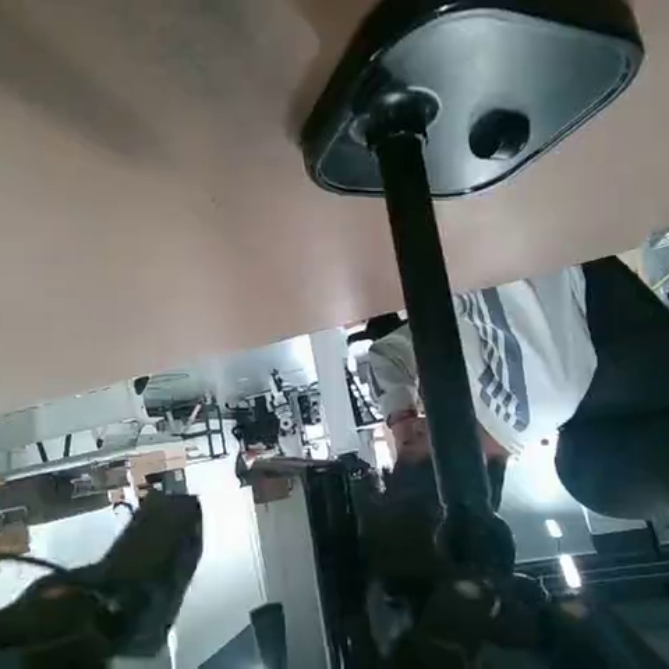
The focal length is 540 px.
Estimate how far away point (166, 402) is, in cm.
483.3
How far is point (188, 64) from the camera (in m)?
0.19
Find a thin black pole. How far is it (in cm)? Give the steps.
Location: (460, 473)
Edge pixels: (394, 134), (467, 509)
Span in the image = sqrt((467 - 394)**2 + (509 - 134)**2) = 382 px
Physical span ~ 14.9 cm
Depth = focal length * physical span / span in the image = 540 * 14.9 / 382 = 21.1 cm
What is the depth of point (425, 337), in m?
0.21
